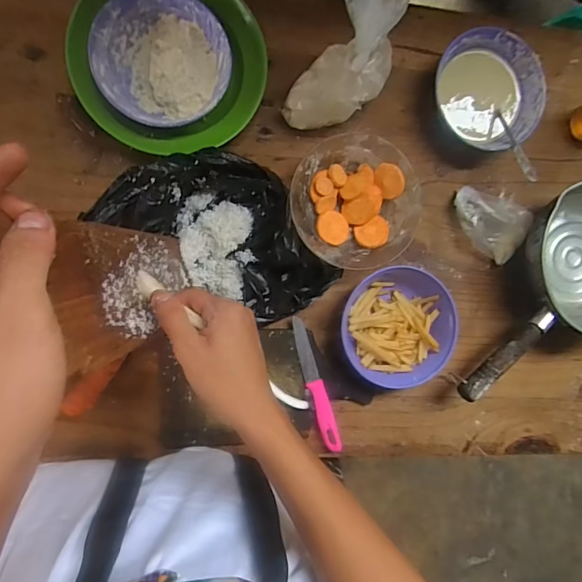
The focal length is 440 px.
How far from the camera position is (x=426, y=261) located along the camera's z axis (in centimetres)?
61.7

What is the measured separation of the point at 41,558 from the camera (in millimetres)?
388

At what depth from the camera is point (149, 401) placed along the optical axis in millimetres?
538

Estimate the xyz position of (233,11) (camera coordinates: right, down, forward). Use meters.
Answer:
(-0.066, -0.319, 0.505)

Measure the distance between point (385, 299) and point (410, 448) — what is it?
20.9cm

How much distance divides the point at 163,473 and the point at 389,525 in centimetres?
149.1

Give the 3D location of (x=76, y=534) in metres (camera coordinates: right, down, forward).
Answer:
(-0.181, 0.205, 0.373)

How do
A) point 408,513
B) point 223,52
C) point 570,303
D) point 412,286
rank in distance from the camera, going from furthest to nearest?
point 408,513, point 570,303, point 412,286, point 223,52

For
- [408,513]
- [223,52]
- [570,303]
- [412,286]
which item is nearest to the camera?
[223,52]

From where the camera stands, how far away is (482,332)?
63.9cm

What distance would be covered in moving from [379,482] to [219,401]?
4.917 ft

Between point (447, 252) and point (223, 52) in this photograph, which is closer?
point (223, 52)

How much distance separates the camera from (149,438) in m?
0.541

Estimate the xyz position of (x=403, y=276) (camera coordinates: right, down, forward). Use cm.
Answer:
(15.4, -2.0, 60.5)

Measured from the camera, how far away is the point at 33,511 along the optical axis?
447mm

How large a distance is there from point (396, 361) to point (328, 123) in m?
0.315

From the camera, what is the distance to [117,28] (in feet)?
1.674

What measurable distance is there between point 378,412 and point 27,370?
494 millimetres

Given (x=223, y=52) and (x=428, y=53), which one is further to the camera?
(x=428, y=53)

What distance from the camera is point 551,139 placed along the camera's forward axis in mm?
674

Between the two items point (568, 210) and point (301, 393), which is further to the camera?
point (568, 210)

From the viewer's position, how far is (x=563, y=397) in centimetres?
68.0

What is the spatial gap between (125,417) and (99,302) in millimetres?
285
